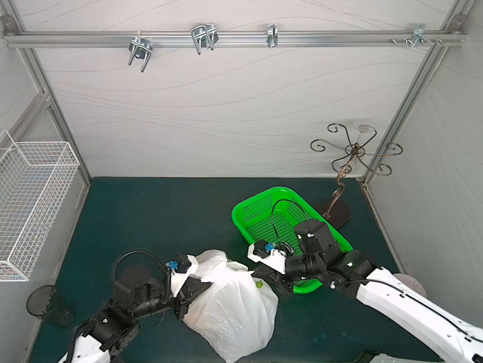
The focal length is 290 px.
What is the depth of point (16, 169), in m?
0.780
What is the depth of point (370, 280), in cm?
51.8
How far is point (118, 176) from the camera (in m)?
1.253
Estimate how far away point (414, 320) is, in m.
0.463
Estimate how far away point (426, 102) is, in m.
0.937
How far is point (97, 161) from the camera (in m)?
1.180
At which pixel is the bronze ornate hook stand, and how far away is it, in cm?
(334, 211), 107.2 cm
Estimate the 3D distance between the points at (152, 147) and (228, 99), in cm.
35.4
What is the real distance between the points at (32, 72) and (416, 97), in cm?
120.8
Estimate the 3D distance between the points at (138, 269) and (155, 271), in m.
0.035
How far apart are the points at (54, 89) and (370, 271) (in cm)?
103.9
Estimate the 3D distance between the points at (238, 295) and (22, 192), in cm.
61.2
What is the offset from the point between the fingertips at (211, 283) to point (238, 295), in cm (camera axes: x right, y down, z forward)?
6.4, 2.3, -2.2
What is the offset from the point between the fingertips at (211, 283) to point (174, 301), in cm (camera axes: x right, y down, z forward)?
-7.8, 2.1, -6.7
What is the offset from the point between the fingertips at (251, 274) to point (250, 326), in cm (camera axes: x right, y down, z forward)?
-0.5, 12.5, -1.8
